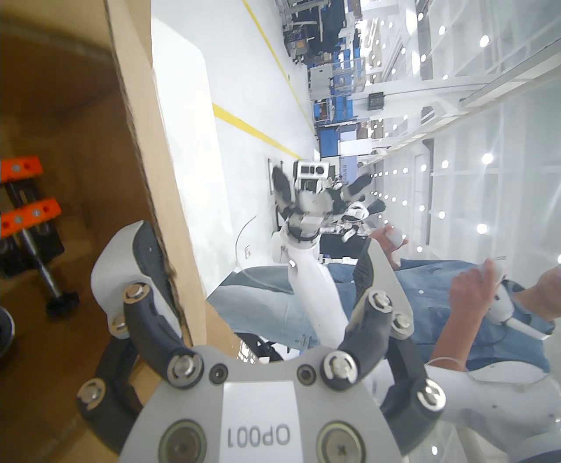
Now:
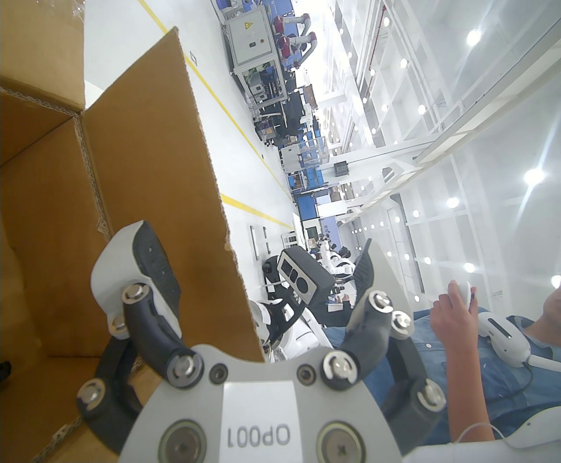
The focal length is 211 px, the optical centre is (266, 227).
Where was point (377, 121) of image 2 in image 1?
[429, 46]
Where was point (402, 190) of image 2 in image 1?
[437, 135]
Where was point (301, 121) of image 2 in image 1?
[340, 34]
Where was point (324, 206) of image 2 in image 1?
[347, 143]
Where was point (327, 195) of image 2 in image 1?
[353, 131]
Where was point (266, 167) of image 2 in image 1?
[291, 91]
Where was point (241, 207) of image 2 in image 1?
[259, 136]
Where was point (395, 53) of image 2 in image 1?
out of view
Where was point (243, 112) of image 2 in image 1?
[272, 16]
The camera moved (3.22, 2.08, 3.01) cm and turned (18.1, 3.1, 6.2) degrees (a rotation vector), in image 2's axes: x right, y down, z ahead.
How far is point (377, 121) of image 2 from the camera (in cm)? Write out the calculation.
Same point in image 1: (429, 46)
Lens distortion: too large to triangulate
Depth by eye ≈ 821.8 cm
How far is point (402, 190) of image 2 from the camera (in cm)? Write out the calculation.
Same point in image 1: (437, 135)
Lens distortion: too large to triangulate
Depth by eye ≈ 839.5 cm
